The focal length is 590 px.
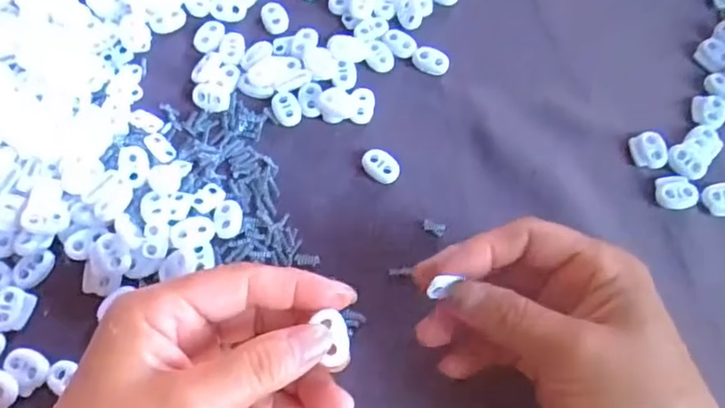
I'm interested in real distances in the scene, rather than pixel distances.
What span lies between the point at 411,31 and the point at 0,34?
252 mm

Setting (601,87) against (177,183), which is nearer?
(177,183)

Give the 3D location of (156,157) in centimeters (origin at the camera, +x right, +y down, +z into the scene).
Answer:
(-11.5, -2.6, 32.7)

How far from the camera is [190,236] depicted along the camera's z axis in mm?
305

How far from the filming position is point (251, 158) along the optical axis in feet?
1.094

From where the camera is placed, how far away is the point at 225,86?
13.72 inches

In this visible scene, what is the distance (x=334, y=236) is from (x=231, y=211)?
0.188ft

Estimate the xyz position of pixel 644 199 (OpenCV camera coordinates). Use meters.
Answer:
(0.158, -0.003, 0.328)

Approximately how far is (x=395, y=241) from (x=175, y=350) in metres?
0.139

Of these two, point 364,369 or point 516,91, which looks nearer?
point 364,369

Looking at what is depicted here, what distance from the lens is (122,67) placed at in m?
0.357

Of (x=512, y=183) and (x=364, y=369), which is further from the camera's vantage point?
(x=512, y=183)

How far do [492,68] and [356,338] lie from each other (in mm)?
183

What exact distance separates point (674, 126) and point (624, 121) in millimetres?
30

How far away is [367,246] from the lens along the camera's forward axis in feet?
1.034

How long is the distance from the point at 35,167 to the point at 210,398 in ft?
0.629

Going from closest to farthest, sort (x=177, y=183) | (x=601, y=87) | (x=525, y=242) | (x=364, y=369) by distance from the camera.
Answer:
(x=525, y=242) < (x=364, y=369) < (x=177, y=183) < (x=601, y=87)

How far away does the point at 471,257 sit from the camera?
255 mm

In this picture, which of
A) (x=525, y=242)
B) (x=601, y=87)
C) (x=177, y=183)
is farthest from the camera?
(x=601, y=87)

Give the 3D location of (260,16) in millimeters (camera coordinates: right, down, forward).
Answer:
(-65, -119, 371)

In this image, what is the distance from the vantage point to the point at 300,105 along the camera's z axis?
344 millimetres

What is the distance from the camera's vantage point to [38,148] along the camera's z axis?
0.320m

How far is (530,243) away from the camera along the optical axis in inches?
9.98
